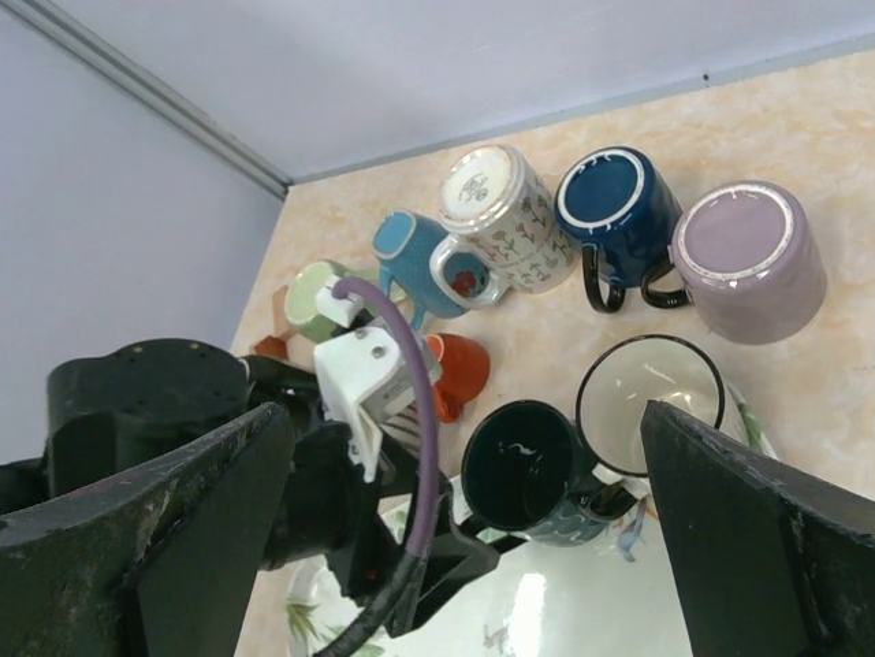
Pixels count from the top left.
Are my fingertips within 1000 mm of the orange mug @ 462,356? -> Yep.
